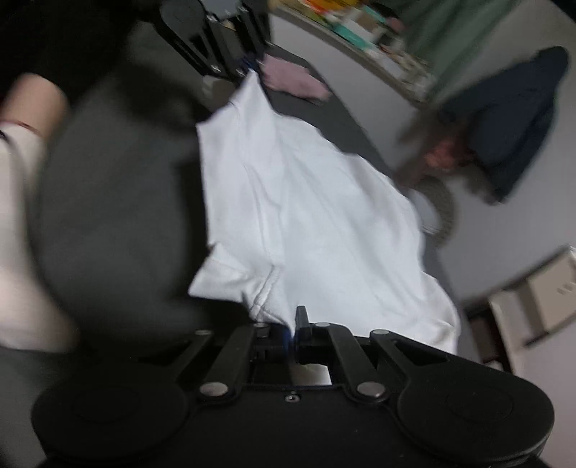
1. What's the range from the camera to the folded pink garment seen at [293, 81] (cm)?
About 46.3 centimeters from the camera.
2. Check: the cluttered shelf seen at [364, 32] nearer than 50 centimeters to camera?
No
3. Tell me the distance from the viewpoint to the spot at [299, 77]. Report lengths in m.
Estimated at 0.492 meters.
